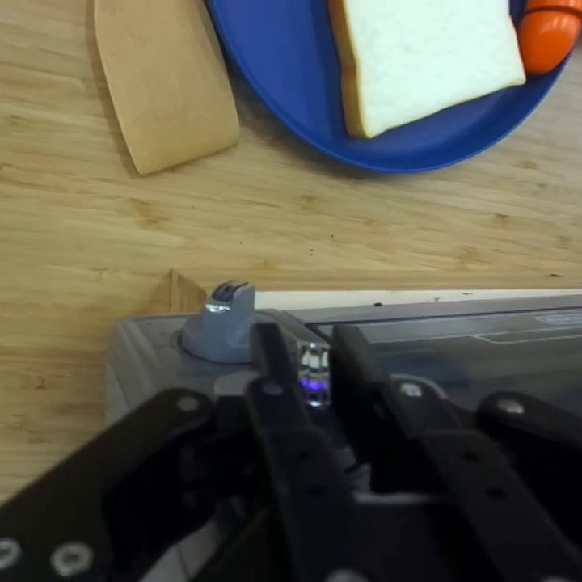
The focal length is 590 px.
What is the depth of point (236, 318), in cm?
21.0
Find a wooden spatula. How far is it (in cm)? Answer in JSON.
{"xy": [156, 35], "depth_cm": 29.3}
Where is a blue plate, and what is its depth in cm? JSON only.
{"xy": [274, 31], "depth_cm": 31.6}
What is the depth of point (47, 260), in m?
0.31
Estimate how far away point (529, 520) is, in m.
0.08
